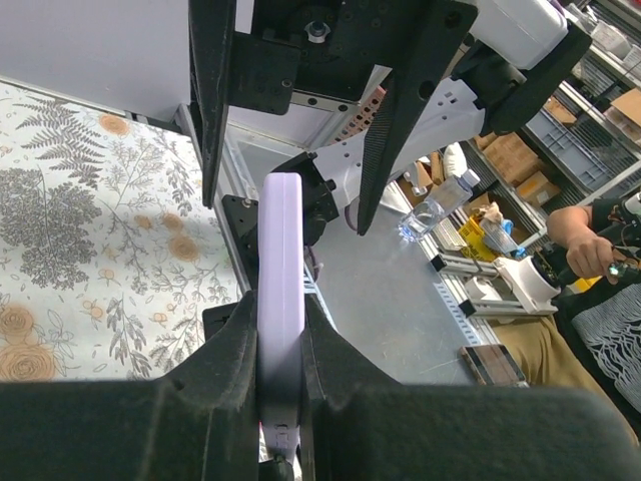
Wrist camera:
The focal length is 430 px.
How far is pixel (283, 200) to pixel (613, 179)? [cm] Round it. 379 cm
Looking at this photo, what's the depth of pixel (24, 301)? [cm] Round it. 35 cm
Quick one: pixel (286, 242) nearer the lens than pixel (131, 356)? yes
